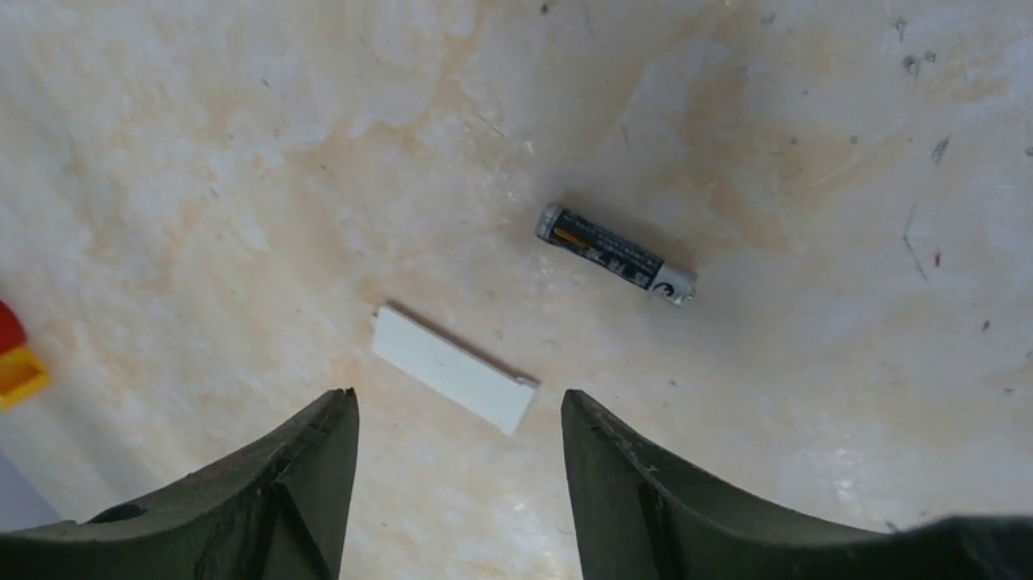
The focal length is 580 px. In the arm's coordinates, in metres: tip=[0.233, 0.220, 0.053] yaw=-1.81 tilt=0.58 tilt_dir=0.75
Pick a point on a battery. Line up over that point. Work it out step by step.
Battery: at (567, 231)
Going straight down, the gripper lands at: (522, 324)
Offset right in the picture ≈ 0.014 m
Offset up in the picture ≈ 0.039 m
Picture right, in the arm's axes = (cos(yaw), sin(yaw)) = (cos(-1.81), sin(-1.81)) = (-0.237, -0.972)
Picture up, in the arm's axes = (-sin(yaw), cos(yaw)) = (0.972, -0.237)
Move = offset right * picture right + offset up * picture up = 0.014 * (-0.237, -0.972) + 0.039 * (0.972, -0.237) = (0.035, -0.023) m
New position = tip + move = (0.233, 0.220) + (0.035, -0.023) = (0.268, 0.197) m
Length of the move = sqrt(0.035^2 + (-0.023)^2) = 0.042 m
Lined up before the move (within 0.02 m)? 0.042 >= 0.02, so no
